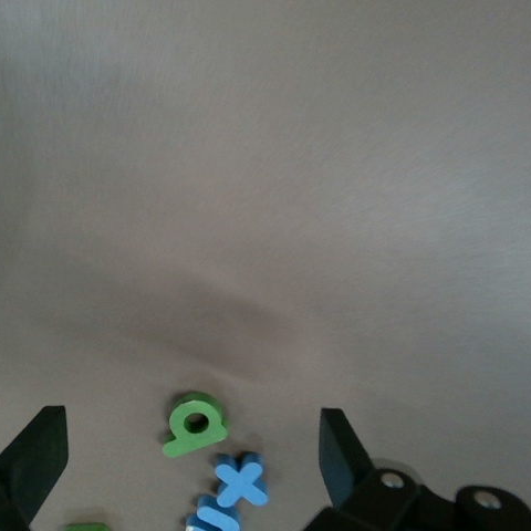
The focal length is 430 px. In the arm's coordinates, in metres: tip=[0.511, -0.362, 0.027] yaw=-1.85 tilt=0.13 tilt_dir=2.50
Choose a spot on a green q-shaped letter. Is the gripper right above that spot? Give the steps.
Green q-shaped letter: at (193, 424)
Spot straight below the gripper: (201, 388)
Gap right in the image ≈ -0.004 m
Gap up in the image ≈ -0.019 m
Image right, in the arm's axes = (cos(yaw), sin(yaw)) = (cos(-1.85), sin(-1.85)) = (-0.276, -0.961)
Image up, in the arm's axes = (-sin(yaw), cos(yaw)) = (0.961, -0.276)
Move = gap right × image right + gap up × image up = -0.004 × (-0.276, -0.961) + (-0.019) × (0.961, -0.276) = (-0.017, 0.009) m
New position = tip + move = (0.511, -0.362) + (-0.017, 0.009) = (0.494, -0.353) m
Length of the move = √((-0.017)² + 0.009²) = 0.019 m
Lined up (within 0.02 m)? 0.019 < 0.02, so yes
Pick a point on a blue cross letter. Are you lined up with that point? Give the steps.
Blue cross letter: at (240, 481)
Spot straight below the gripper: (201, 388)
Gap right in the image ≈ 0.018 m
Gap up in the image ≈ -0.046 m
Image right, in the arm's axes = (cos(yaw), sin(yaw)) = (cos(-1.85), sin(-1.85)) = (-0.276, -0.961)
Image up, in the arm's axes = (-sin(yaw), cos(yaw)) = (0.961, -0.276)
Move = gap right × image right + gap up × image up = 0.018 × (-0.276, -0.961) + (-0.046) × (0.961, -0.276) = (-0.049, -0.005) m
New position = tip + move = (0.511, -0.362) + (-0.049, -0.005) = (0.462, -0.367) m
Length of the move = √((-0.049)² + (-0.005)²) = 0.049 m
Lined up (within 0.02 m)? 0.049 ≥ 0.02, so no
